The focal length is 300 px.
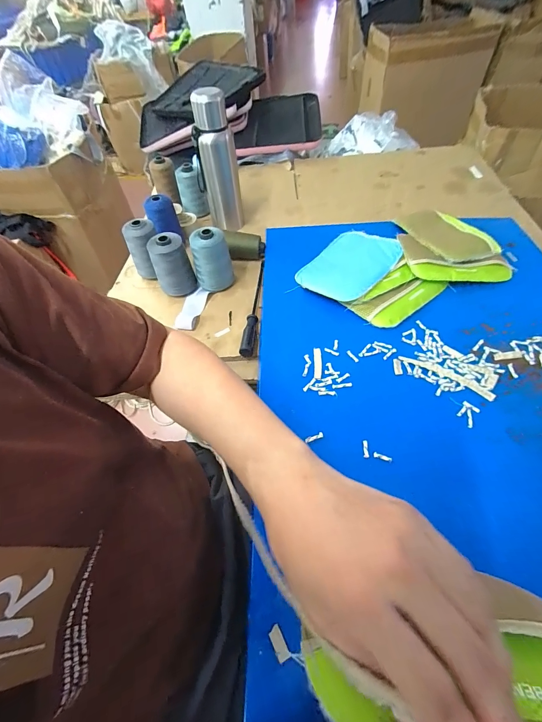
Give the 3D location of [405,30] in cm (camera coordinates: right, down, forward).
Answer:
(78.3, -193.3, 178.0)

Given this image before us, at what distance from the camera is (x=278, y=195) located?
857 millimetres

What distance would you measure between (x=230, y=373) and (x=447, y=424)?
0.31 metres

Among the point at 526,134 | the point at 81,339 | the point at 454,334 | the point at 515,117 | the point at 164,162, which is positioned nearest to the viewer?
the point at 81,339

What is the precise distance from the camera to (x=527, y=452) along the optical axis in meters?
0.39

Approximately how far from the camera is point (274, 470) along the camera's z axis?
20.9 centimetres

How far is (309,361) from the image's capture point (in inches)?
19.31

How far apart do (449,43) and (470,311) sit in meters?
2.16

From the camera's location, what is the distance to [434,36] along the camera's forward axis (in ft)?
5.63

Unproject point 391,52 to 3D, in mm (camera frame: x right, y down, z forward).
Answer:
(718, -1839, 1816)

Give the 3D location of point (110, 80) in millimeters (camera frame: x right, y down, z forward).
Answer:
(-1081, -1894, 2054)

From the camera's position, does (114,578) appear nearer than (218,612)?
Yes

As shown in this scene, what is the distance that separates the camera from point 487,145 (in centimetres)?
106.3

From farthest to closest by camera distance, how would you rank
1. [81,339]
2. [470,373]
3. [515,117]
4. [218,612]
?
[515,117] > [470,373] > [218,612] > [81,339]

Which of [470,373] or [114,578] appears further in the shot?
[470,373]

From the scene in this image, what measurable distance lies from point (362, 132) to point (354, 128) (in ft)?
0.11

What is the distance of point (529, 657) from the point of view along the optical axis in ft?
0.55

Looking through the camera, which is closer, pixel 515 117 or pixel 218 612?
pixel 218 612

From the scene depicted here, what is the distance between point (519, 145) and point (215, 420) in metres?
1.45

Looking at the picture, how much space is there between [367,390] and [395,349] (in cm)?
9.3

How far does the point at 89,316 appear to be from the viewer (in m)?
0.25

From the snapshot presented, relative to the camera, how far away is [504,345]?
484mm

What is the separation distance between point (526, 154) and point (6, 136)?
190.7 centimetres
